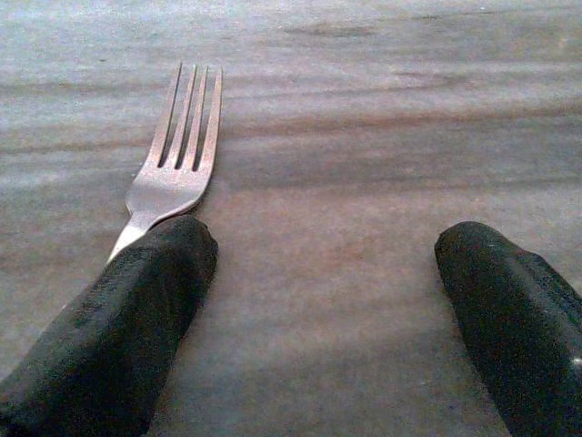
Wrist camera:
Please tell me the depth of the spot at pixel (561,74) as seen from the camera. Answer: Looks like 6.2 inches.
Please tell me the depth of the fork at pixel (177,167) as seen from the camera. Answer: Looks like 4.6 inches.
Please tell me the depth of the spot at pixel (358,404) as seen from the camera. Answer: Looks like 3.0 inches.
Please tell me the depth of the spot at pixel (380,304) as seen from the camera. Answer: Looks like 3.6 inches.
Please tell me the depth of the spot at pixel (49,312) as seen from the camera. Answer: Looks like 3.4 inches.
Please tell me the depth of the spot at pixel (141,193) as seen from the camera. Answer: Looks like 4.3 inches.
